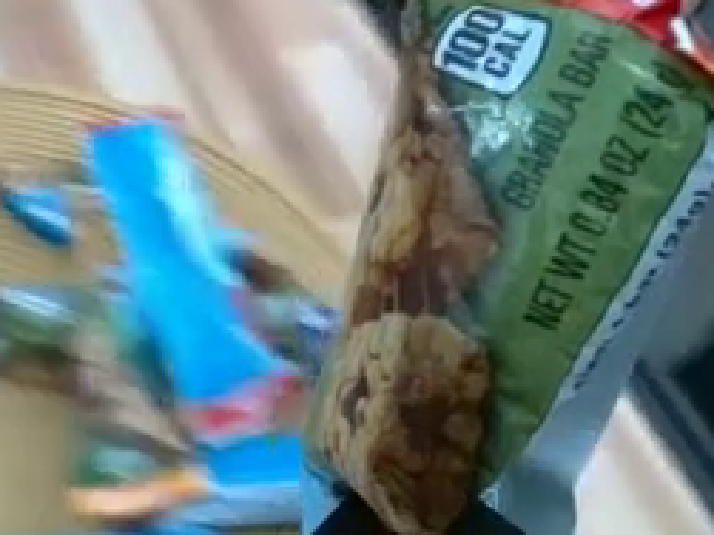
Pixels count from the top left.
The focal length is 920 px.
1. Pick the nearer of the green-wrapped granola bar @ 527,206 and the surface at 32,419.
The green-wrapped granola bar @ 527,206, I think.
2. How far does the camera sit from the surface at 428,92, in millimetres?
Somewhere near 98mm.
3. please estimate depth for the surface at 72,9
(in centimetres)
Approximately 46cm.
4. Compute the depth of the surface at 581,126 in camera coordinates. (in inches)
Around 4in.
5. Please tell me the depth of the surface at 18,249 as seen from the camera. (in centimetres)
I'd estimate 36cm.
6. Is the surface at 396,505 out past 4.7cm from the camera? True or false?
true
